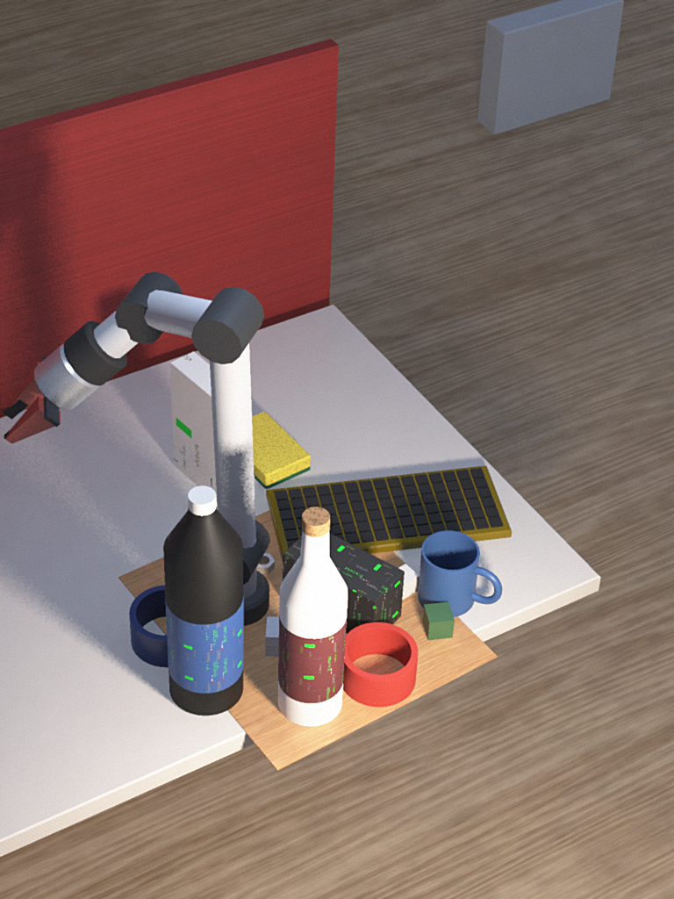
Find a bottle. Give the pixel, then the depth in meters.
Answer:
(311,629), 2.045 meters

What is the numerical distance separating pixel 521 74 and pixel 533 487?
126.7 centimetres

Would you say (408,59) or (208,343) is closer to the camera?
(208,343)

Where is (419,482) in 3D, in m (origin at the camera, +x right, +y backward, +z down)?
(0.109, -2.450, 0.044)

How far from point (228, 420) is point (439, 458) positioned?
20.42 inches

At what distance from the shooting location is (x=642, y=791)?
2911 mm

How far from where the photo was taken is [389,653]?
2.236m

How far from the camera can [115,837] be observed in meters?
2.814

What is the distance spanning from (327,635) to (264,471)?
17.21 inches

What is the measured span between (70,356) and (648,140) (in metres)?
2.520

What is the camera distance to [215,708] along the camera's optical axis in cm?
215.4

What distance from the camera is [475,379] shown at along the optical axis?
12.038 feet

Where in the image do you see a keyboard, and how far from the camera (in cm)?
(395, 509), 241.4 cm

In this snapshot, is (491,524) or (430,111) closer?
(491,524)

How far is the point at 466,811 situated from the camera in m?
2.870

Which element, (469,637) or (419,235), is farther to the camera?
(419,235)

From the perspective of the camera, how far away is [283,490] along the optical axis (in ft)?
7.974

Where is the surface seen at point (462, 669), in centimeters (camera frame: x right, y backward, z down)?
(15.1, -222.7, 26.5)

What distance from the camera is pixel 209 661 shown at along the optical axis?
2098mm
